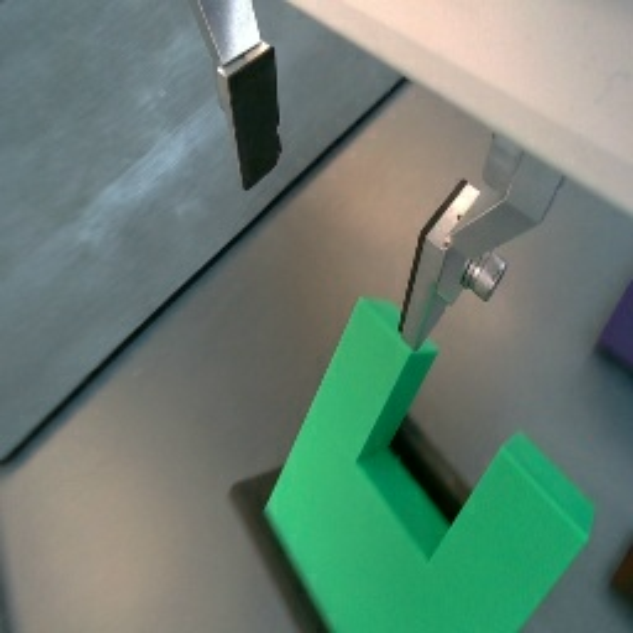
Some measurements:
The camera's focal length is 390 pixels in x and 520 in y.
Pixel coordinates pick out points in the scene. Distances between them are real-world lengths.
[INFO] the point at [448, 268] / the point at [161, 216] distance: 258mm
[INFO] the point at [50, 154] depth from viewpoint: 284mm
[INFO] d(the point at [48, 441], the point at [290, 70]): 298mm
[INFO] nearer of the point at [161, 216] and the point at [448, 268]: The point at [448, 268]
